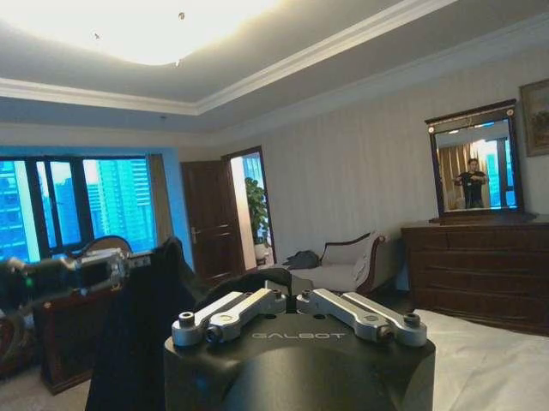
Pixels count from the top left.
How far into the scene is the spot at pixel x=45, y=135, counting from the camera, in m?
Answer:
It's 4.09 meters away.
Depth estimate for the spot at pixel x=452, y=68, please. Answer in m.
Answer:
It's about 3.13 meters away.
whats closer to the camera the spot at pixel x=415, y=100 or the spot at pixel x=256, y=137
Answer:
The spot at pixel x=415, y=100, I think.
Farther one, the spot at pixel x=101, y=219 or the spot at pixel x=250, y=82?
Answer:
The farther one is the spot at pixel x=101, y=219.
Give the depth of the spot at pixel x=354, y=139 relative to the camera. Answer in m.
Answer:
Roughly 3.90 meters.
